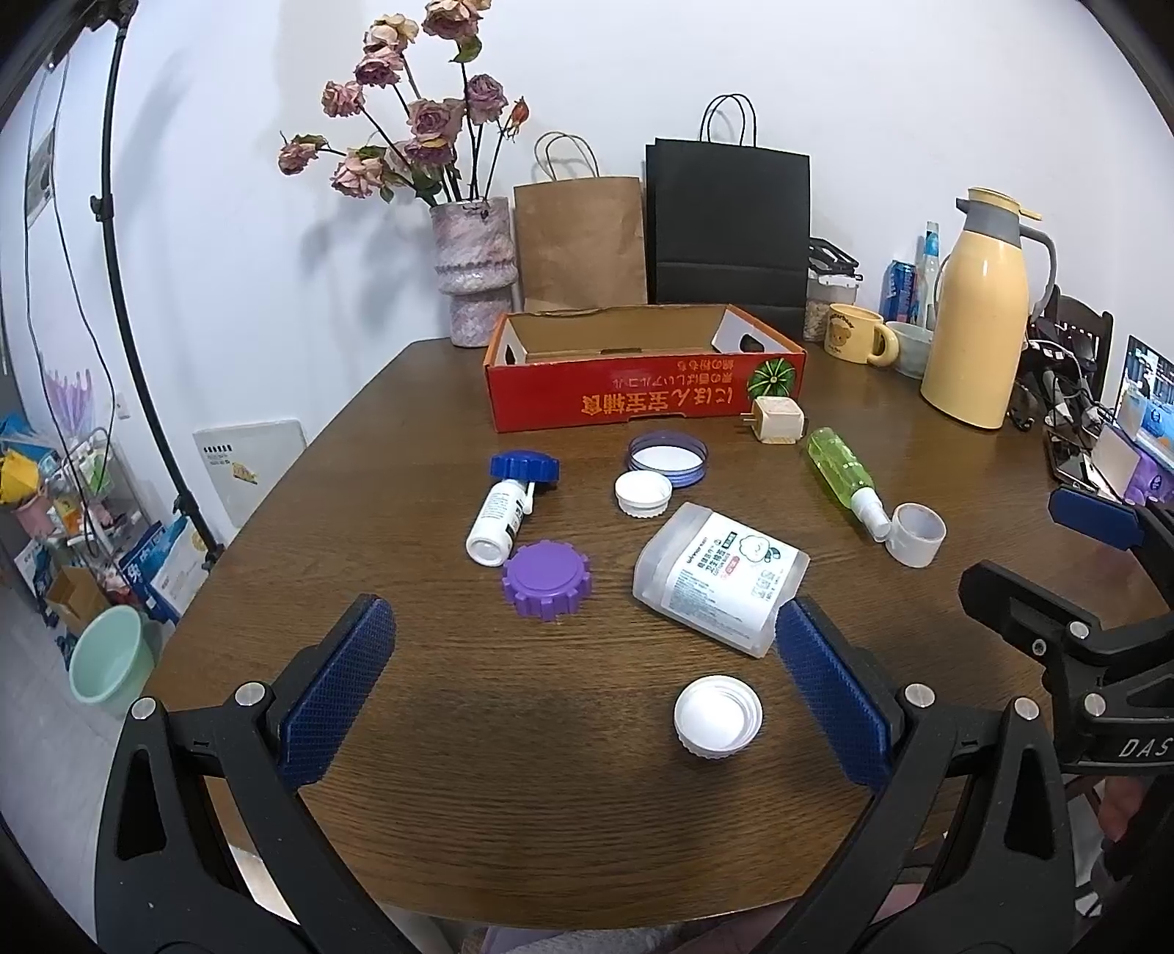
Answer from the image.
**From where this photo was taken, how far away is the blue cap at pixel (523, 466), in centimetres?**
Approximately 32.4 centimetres.

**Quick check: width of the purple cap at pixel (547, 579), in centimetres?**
roughly 5.1 centimetres

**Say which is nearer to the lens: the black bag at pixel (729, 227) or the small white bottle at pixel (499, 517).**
That would be the small white bottle.

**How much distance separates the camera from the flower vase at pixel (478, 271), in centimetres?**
62.0 centimetres.

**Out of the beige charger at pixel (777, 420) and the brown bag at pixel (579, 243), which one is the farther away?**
The brown bag is farther.

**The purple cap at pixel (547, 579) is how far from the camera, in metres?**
0.253 metres from the camera.

